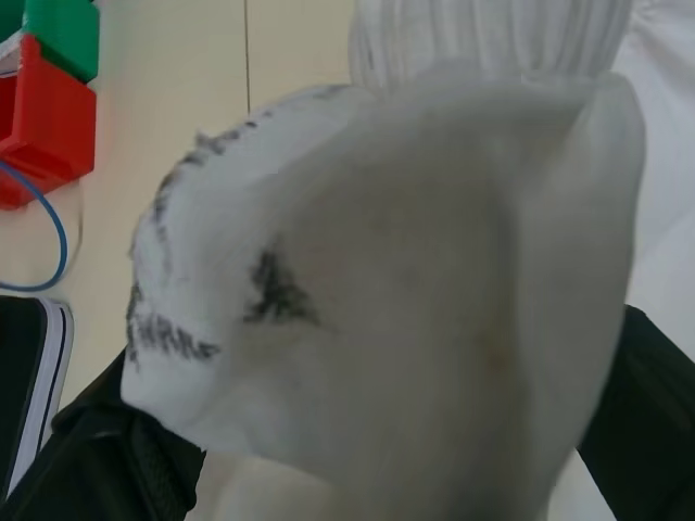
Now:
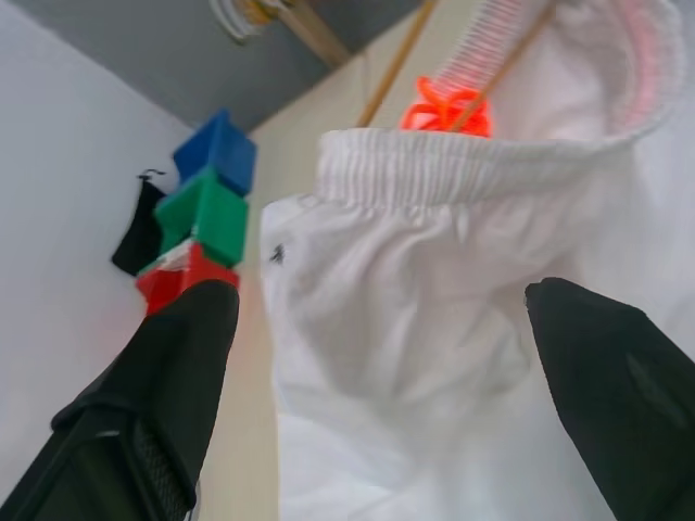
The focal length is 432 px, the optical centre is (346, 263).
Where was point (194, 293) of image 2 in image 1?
on the gripper
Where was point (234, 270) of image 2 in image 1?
[88, 85]
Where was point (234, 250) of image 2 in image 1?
[86, 62]
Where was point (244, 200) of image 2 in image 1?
[94, 5]
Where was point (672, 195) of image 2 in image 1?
out of view
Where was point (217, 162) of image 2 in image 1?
out of view
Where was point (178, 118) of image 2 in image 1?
out of view
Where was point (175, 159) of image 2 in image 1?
out of view
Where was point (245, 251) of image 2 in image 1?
[100, 62]
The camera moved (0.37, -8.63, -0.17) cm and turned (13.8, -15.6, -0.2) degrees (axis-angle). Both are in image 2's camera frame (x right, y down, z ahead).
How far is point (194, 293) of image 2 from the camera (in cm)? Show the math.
In image 1: it moves with the camera, so can't triangulate
Depth by eye ≈ 8.8 cm
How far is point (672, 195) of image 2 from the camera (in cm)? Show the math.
In image 1: out of view, so can't triangulate
Depth by eye ≈ 23.4 cm
